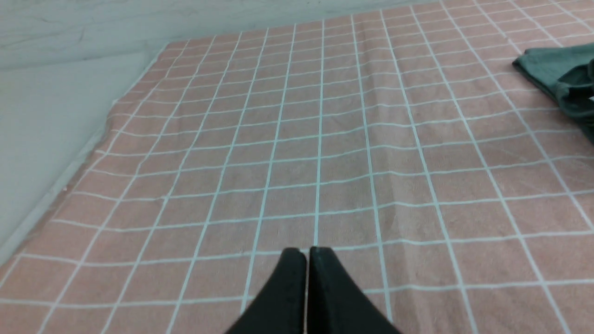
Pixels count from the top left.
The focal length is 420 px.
The estimated depth of the surface at (158, 161) from the camera is eighteen inches.
The surface at (535, 137) sits fourteen inches from the camera.
A straight line from the surface at (506, 176) to the surface at (473, 188) would be one inch long.
Judging by eye, the surface at (437, 171) is fourteen inches from the camera.
